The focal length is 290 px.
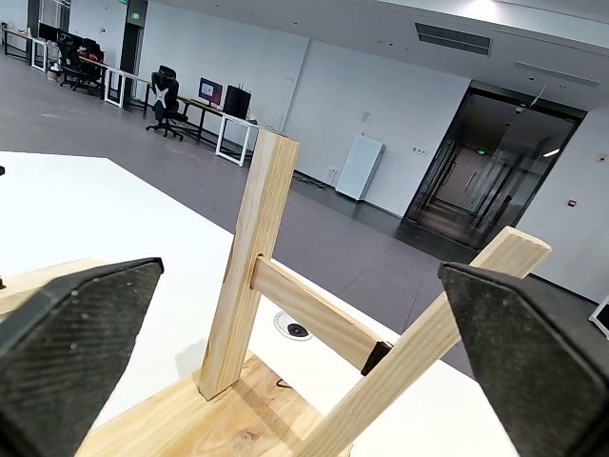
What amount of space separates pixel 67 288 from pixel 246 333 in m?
0.191

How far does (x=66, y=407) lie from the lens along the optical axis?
0.185 ft

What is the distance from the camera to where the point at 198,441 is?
198mm

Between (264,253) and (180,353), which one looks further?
(180,353)

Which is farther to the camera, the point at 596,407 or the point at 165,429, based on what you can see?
the point at 165,429

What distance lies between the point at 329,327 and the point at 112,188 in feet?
1.952

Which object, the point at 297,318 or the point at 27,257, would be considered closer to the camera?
the point at 297,318

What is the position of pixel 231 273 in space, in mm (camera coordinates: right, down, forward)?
(-53, 21, 214)

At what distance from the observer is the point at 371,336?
179mm

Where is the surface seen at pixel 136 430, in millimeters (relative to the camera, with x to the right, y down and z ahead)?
(-110, 122, 191)

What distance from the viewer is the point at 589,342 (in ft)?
0.163

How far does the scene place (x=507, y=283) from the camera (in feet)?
0.222

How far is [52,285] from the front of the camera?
0.062 meters

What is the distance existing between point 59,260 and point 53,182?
272mm

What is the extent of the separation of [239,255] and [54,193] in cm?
47.7

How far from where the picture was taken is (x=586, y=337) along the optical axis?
5.1cm

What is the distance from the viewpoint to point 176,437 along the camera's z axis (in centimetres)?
19.6
